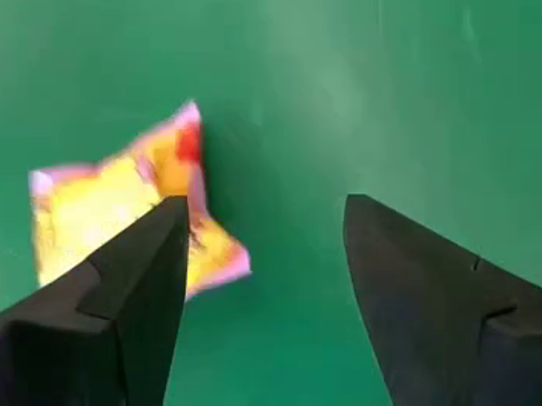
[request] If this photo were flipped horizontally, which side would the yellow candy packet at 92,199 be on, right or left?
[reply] Right
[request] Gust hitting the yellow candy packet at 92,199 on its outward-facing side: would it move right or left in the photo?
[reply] Right
